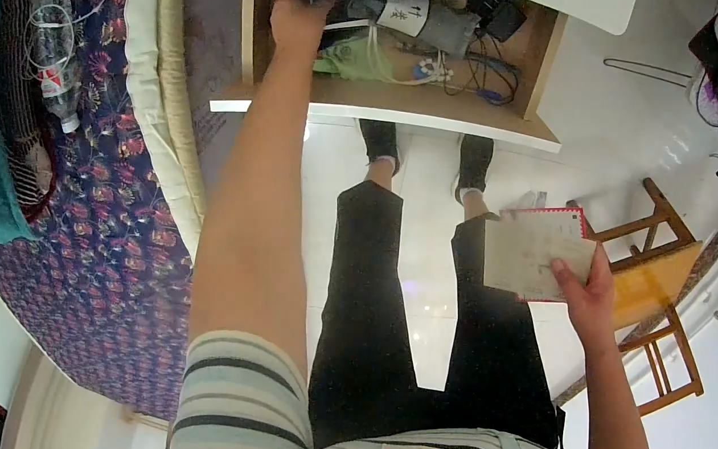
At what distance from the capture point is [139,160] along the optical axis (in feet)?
1.493

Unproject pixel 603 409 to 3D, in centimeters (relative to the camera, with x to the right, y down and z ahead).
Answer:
(27.6, 21.2, 28.6)

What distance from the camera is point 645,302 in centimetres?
89.0

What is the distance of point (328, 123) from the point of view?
2.872ft

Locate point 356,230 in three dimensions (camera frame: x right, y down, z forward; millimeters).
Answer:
(-4, 10, 646)

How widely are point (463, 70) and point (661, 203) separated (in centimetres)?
87.3

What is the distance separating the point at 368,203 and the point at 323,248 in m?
0.221

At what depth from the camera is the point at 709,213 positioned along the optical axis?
2.868 ft

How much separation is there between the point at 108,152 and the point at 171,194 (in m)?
0.135

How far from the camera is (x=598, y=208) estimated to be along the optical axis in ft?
3.165

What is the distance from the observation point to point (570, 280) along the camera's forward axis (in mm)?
319

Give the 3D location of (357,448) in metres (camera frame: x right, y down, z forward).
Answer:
(-0.005, 0.140, 0.187)

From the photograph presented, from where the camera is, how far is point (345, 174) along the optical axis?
2.789 ft

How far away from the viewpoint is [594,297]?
301 millimetres

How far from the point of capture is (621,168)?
1.170m

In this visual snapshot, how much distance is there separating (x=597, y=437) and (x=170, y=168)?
2.259 feet
